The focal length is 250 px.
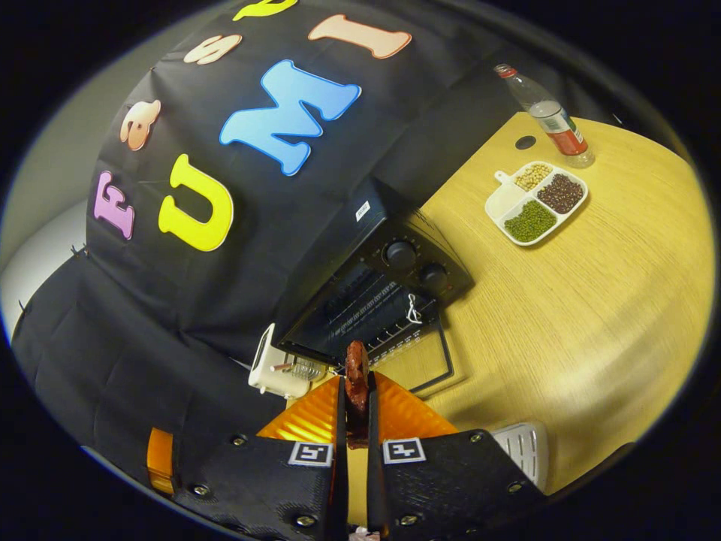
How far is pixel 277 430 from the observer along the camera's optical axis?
7.5cm

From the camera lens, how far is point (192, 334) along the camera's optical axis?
0.87 metres

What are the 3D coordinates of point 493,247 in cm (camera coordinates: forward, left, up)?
(33.6, -20.9, 4.1)

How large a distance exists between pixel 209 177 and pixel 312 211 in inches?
13.60

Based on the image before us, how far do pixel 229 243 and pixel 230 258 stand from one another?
0.06 m

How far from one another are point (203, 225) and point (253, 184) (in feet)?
0.78

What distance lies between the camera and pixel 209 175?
0.56m

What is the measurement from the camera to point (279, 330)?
389 mm

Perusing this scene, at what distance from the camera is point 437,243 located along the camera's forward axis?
0.30 m

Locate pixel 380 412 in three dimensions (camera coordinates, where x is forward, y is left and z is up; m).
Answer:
(0.092, -0.010, -0.073)

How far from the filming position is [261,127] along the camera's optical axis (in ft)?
1.61

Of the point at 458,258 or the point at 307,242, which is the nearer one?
the point at 458,258

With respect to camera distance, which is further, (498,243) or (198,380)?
(198,380)

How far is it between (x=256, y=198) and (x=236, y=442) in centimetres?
68.0

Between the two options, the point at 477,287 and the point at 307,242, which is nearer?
the point at 477,287

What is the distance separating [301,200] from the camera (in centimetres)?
61.8

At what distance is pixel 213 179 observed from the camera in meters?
0.57
